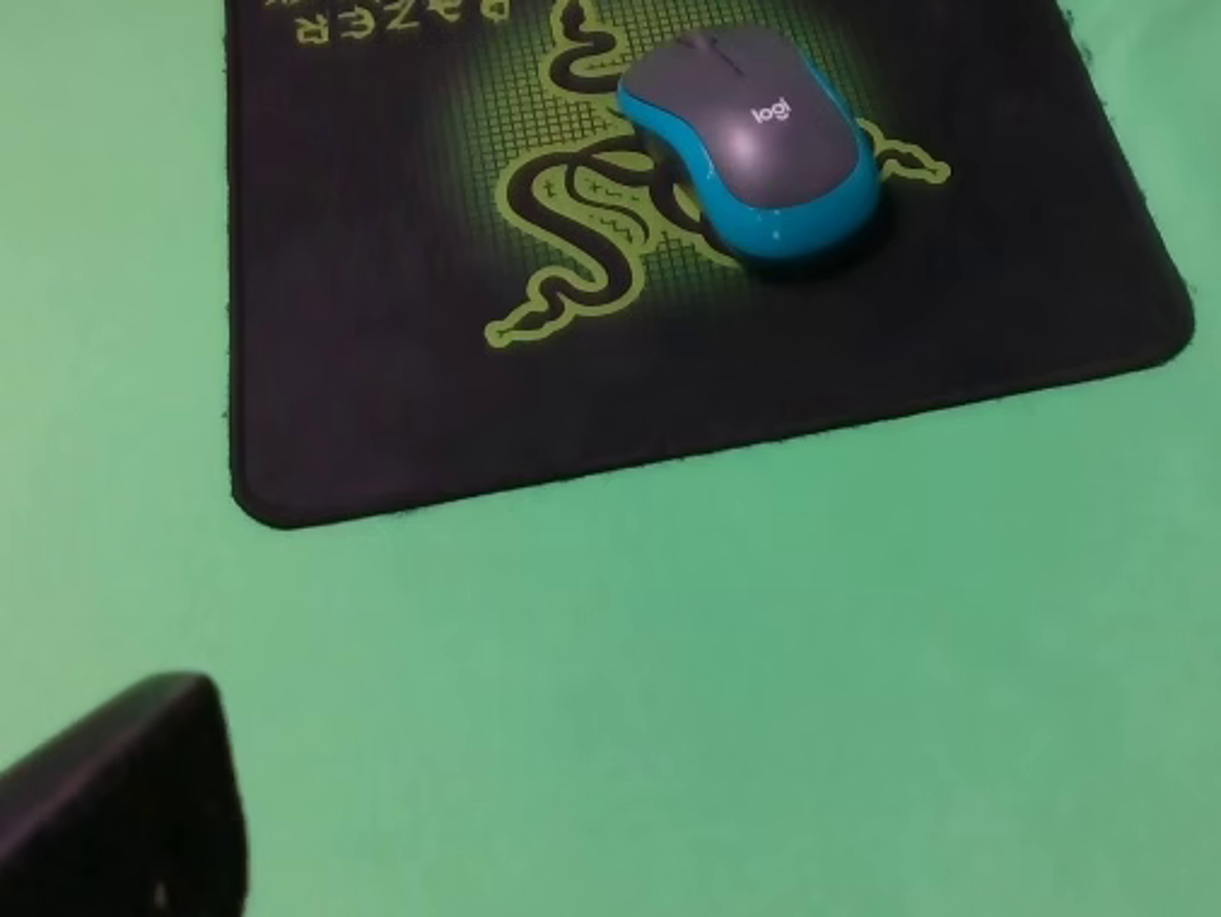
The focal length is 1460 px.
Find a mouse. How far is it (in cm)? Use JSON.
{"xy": [754, 143], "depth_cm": 41.7}
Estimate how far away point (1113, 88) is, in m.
0.48
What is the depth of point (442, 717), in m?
0.36
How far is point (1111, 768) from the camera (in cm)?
35.8
